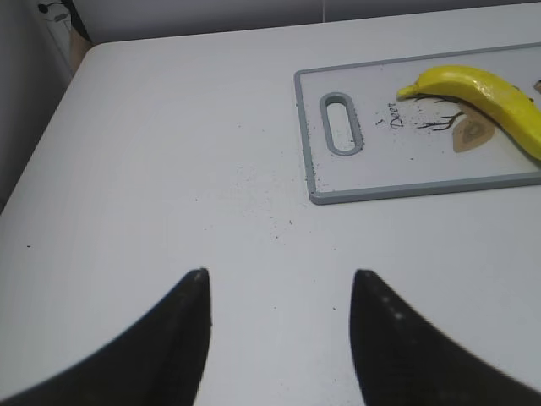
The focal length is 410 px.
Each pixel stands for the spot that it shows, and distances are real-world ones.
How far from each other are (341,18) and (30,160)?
50.7cm

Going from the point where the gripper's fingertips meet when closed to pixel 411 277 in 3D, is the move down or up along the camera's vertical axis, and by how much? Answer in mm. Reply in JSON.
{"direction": "down", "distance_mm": 43}

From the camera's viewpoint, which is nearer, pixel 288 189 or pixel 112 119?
pixel 288 189

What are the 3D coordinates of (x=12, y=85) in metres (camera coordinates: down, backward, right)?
(-0.139, -0.551, -0.343)

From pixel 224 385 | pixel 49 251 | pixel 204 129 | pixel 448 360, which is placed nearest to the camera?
pixel 448 360

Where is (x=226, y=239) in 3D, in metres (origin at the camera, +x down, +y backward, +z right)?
(0.048, -0.406, -0.045)

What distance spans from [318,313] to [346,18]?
1.701 feet

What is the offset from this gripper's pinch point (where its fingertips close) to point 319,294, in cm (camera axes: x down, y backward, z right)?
(5.8, -24.0, 3.8)

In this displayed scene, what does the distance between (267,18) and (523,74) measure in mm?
389

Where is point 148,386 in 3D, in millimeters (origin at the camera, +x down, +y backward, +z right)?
(32, -67, -20)

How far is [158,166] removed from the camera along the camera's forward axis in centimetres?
48.3

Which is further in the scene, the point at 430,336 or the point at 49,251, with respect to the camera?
the point at 49,251

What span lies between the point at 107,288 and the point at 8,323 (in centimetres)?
8.8

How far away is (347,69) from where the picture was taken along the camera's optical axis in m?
0.561

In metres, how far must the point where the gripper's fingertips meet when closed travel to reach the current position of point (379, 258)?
0.275

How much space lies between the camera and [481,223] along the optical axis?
39.0 centimetres

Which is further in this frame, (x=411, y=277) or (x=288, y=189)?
(x=288, y=189)

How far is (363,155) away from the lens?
1.495 ft

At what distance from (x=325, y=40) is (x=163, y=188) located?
339 millimetres

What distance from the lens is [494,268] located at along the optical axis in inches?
14.15

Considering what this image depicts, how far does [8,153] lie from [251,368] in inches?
16.68

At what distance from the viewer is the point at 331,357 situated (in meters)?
0.325

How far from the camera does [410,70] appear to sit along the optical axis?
1.787 feet

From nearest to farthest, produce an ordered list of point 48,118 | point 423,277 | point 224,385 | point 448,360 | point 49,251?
point 448,360
point 224,385
point 423,277
point 49,251
point 48,118

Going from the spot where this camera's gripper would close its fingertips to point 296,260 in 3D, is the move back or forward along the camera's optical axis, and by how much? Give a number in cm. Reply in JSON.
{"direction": "forward", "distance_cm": 26.4}

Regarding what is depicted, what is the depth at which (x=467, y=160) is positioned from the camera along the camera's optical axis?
1.432 feet

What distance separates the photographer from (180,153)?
49.4 centimetres
